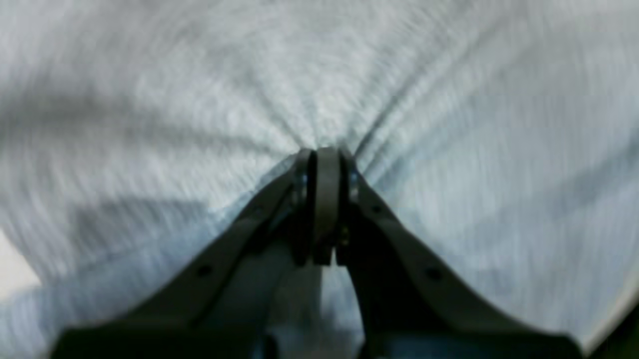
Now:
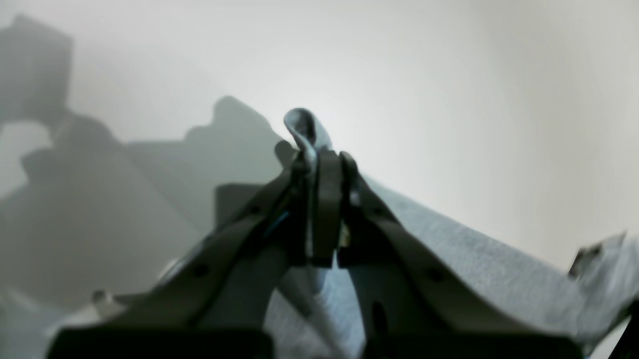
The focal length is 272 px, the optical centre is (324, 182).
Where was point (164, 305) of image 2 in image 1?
on the gripper
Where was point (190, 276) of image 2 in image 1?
on the gripper
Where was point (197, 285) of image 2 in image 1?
on the gripper
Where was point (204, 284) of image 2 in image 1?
on the gripper
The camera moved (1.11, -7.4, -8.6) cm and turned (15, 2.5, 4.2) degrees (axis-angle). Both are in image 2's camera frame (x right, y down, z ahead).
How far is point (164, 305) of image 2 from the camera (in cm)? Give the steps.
Same point in image 1: it moves with the camera, so can't triangulate
Estimated depth: about 5.2 cm
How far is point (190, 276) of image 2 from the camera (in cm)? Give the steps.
Same point in image 1: it moves with the camera, so can't triangulate
Estimated depth: about 6.0 cm
